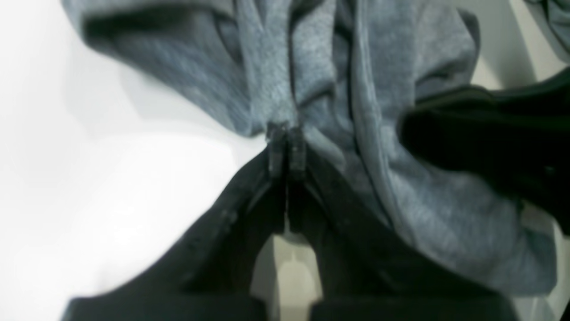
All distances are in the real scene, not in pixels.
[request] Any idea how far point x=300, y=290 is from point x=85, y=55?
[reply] About 16.4 cm, straight-line.
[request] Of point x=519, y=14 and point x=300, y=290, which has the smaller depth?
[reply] That would be point x=300, y=290.
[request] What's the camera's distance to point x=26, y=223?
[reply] Maybe 9.9 cm.
